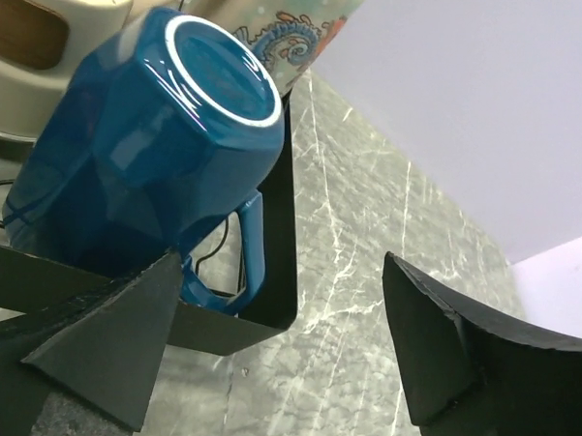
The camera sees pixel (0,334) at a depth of 3 inches.
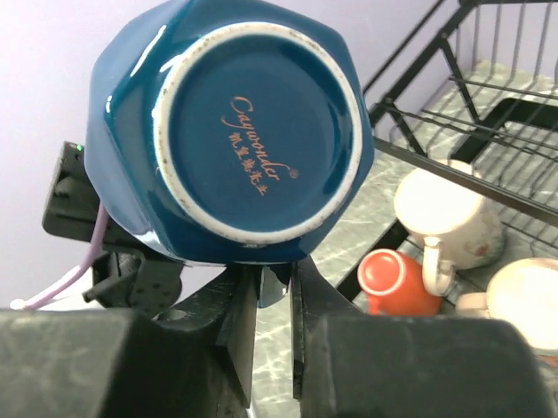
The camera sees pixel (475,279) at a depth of 17 inches.
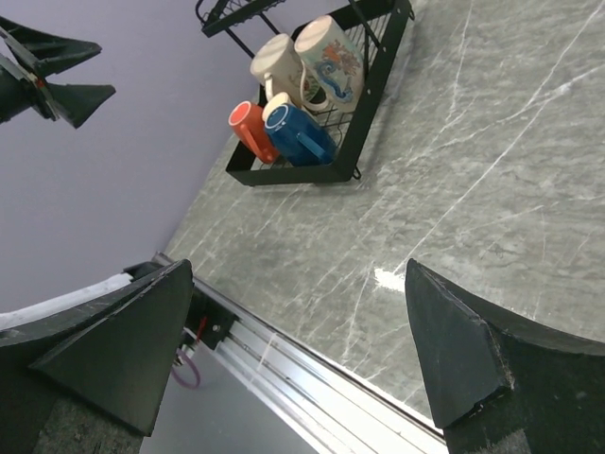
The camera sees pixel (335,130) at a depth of 28 inches.
